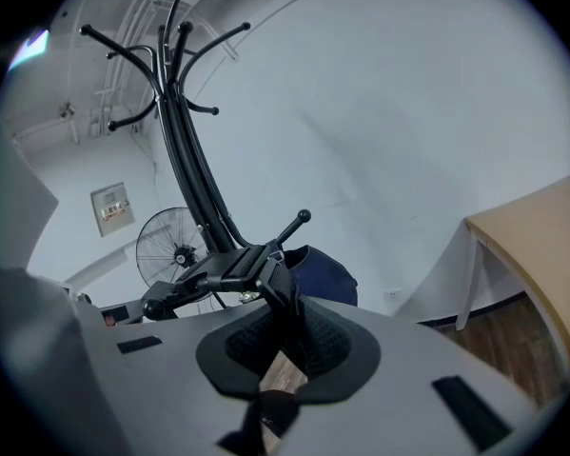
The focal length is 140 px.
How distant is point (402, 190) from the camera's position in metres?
0.510

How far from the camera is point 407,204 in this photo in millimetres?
516

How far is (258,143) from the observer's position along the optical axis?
0.750 metres

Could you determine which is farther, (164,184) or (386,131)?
(164,184)

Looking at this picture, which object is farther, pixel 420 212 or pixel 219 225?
pixel 420 212

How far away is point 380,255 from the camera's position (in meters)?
0.642

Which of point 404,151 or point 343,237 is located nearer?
point 404,151

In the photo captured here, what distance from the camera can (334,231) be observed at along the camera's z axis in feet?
2.355

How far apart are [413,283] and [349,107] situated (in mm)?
943

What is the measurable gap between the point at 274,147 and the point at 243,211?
1.549ft

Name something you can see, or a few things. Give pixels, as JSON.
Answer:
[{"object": "backpack", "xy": [322, 272]}, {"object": "strap", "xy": [139, 344]}]

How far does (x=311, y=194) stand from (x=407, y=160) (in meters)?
0.471

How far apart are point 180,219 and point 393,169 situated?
4.803 ft

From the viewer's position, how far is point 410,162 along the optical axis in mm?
458

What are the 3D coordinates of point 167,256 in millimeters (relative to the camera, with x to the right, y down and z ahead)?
(-1030, 251, 1065)

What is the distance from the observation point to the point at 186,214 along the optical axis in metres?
1.079

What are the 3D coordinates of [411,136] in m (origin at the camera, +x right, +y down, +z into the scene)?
(0.524, -0.382, 0.418)

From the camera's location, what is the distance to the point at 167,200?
1684mm
